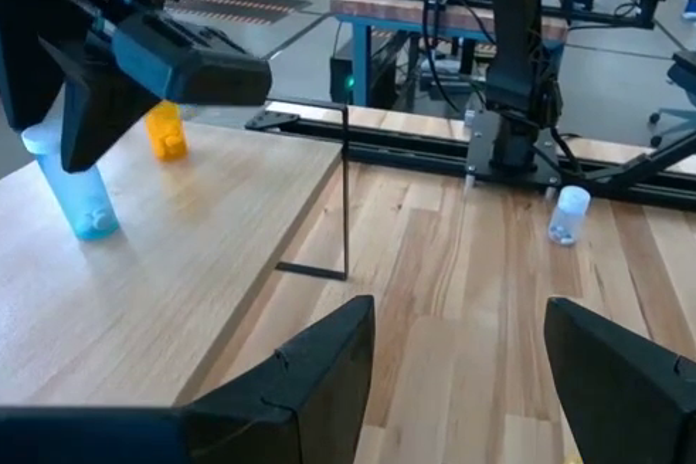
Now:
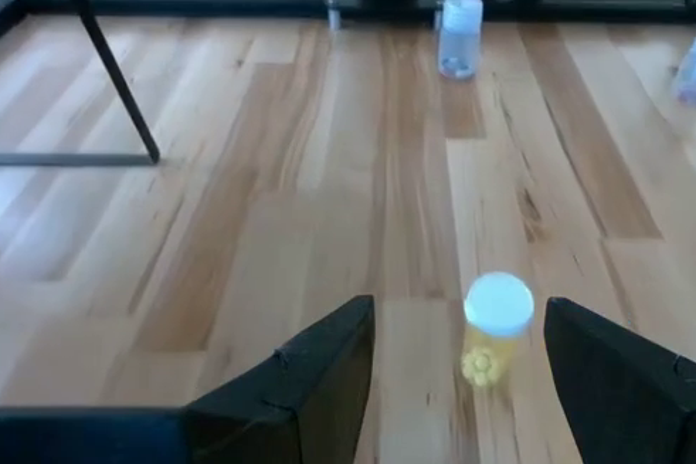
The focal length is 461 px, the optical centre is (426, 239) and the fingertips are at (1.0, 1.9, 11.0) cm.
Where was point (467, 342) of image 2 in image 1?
[566, 457]
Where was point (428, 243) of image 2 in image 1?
[538, 375]
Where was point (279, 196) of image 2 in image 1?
[431, 321]
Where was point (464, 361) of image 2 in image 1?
out of view
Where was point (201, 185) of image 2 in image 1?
[377, 302]
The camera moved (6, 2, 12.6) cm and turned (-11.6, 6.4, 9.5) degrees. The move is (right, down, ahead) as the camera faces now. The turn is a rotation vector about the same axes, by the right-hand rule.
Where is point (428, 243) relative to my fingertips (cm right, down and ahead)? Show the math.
Same point in image 1: (538, 375)
Lens distortion: small
Without the rotation = (538, 375) rotated by (11.6, -6.4, -9.5) degrees = (494, 262)
Shift in x = 494 − 428 = 66 px
Pixels from centre = 494 − 426 = 68 px
Depth = (focal length × move right − pixels from centre × move ahead) ÷ shift = (461 × 6 − 68 × 12.6) ÷ 66 = (2766 − 856.8) ÷ 66 = 1909.2 ÷ 66 = 28.9 cm
Right of the camera = (x − centre x) × depth ÷ focal length = (428 − 426) × 28.9 ÷ 461 = 0.1 cm
Down from the camera = (y − centre y) × depth ÷ focal length = (243 − 239) × 28.9 ÷ 461 = 0.3 cm
Offset = (right, down, depth) − fingertips = (0.1, 0.3, 28.9) − (1.0, 1.9, 11.0) = (-0.9, -1.6, 17.9) cm
Is that point where the fingertips would close? no
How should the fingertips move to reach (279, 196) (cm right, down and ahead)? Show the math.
Same point in image 1: (431, 321)
Lens distortion: small
Without the rotation = (431, 321) rotated by (11.6, -6.4, -9.5) degrees = (385, 230)
Shift in x = 385 − 279 = 106 px
Pixels from centre = 385 − 426 = -41 px
Depth = (focal length × move right − pixels from centre × move ahead) ÷ shift = (461 × 6 − (-41) × 12.6) ÷ 106 = (2766 − (-516.6)) ÷ 106 = 3282.6 ÷ 106 = 31.0 cm
Right of the camera = (x − centre x) × depth ÷ focal length = (279 − 426) × 31.0 ÷ 461 = -9.9 cm
Down from the camera = (y − centre y) × depth ÷ focal length = (196 − 239) × 31.0 ÷ 461 = -2.9 cm
Offset = (right, down, depth) − fingertips = (-9.9, -2.9, 31.0) − (1.0, 1.9, 11.0) = (-10.9, -4.8, 20.0) cm
Is that point where the fingertips would close? no
